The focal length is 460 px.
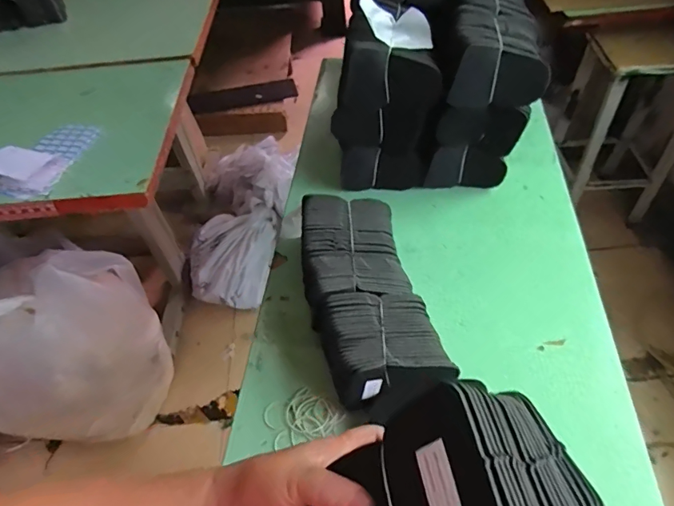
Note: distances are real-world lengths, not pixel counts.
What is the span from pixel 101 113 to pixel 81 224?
478 mm

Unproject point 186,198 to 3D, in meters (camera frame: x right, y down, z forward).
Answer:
(-0.664, -0.243, 2.054)

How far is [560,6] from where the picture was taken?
50.59 inches

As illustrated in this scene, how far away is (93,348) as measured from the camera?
116.3cm

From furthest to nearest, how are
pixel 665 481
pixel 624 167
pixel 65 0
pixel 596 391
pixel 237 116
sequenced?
pixel 237 116 > pixel 624 167 > pixel 65 0 > pixel 665 481 > pixel 596 391

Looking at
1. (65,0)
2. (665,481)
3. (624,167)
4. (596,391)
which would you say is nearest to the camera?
(596,391)

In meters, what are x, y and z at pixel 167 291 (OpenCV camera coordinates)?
(-0.592, 0.133, 1.627)

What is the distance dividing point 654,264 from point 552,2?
0.97 metres

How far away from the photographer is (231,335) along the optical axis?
1533 millimetres

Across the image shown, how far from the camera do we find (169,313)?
1.58 meters

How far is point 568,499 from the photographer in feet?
0.83

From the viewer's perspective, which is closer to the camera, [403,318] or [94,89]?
[403,318]

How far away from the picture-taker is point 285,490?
29.4 cm

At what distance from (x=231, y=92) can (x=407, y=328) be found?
6.242ft

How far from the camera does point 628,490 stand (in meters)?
0.52

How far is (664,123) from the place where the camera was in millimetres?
1497

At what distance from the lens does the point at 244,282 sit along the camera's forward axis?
1.50 metres

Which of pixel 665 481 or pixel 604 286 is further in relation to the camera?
pixel 604 286

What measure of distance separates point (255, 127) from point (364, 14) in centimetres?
154.5

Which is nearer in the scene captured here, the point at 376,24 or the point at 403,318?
the point at 403,318

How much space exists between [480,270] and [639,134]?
4.175 feet

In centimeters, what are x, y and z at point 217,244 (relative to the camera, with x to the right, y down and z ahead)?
(-42.4, -3.0, 164.4)

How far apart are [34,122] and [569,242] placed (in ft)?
4.23
